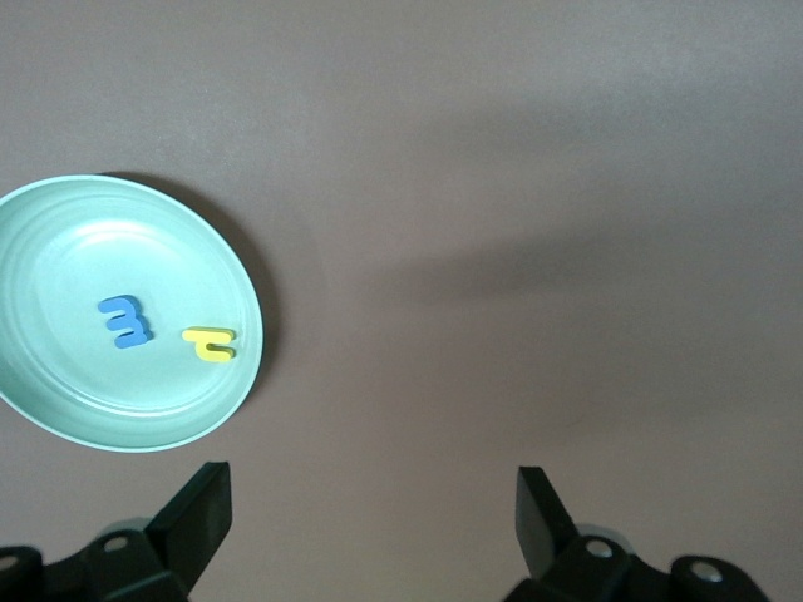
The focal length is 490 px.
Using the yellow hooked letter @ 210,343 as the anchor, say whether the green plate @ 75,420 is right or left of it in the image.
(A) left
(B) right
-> A
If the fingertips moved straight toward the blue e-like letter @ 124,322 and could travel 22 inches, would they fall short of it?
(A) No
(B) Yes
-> A
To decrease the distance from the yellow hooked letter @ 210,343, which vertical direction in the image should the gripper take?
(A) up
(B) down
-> A
